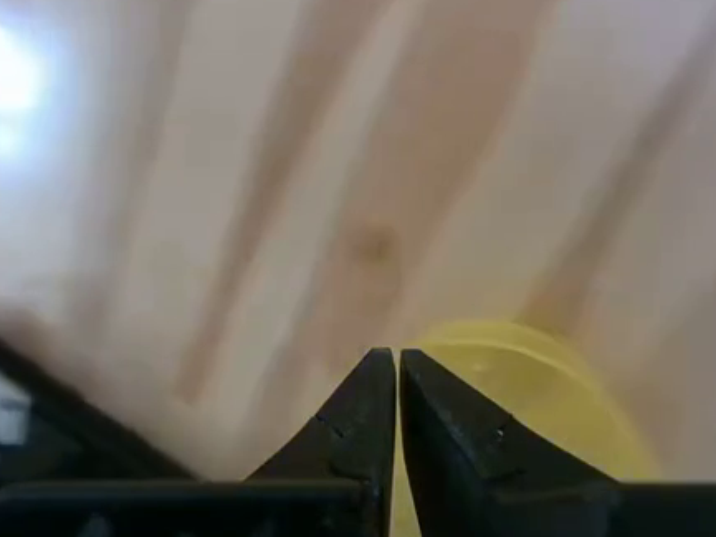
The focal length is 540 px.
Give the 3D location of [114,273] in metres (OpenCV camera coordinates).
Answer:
(-0.132, 0.003, 0.286)

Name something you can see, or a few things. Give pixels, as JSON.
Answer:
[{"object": "yellow bowl", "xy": [525, 407]}]

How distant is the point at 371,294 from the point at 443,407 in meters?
0.160

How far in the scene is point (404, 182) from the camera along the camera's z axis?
21.7cm

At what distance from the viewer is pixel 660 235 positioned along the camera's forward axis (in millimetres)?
191

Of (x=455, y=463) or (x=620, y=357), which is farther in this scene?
(x=620, y=357)

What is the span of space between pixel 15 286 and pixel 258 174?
0.188 m

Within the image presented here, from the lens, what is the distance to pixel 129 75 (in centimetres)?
24.4

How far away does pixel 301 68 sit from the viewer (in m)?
0.217

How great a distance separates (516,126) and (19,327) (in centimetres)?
31.4

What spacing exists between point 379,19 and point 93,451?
0.275 meters

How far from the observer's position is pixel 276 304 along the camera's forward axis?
256mm

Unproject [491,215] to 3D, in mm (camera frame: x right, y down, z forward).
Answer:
(52, -20, 209)

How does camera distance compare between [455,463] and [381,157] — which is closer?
[455,463]

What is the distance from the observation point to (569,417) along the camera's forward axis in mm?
218

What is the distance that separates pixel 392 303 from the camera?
9.24 inches

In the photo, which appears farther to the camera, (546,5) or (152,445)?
(152,445)

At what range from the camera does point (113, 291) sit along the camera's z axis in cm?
29.1
